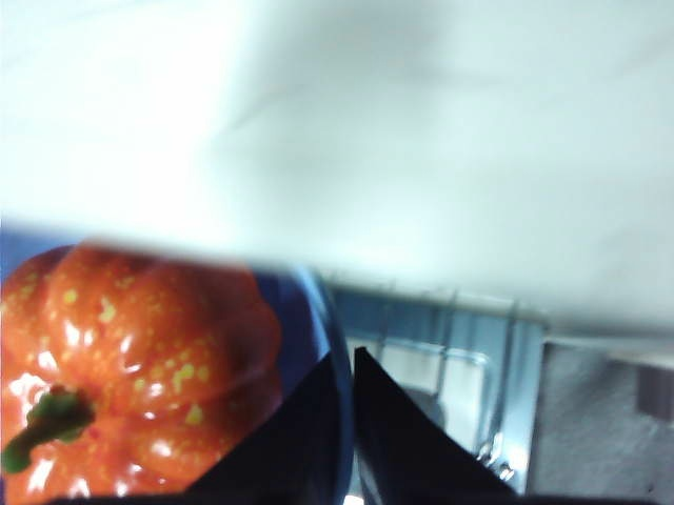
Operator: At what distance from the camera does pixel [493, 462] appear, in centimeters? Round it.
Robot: 19 cm
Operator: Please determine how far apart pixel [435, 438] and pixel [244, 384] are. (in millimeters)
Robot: 44 mm
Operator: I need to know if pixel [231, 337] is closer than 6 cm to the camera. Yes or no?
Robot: No
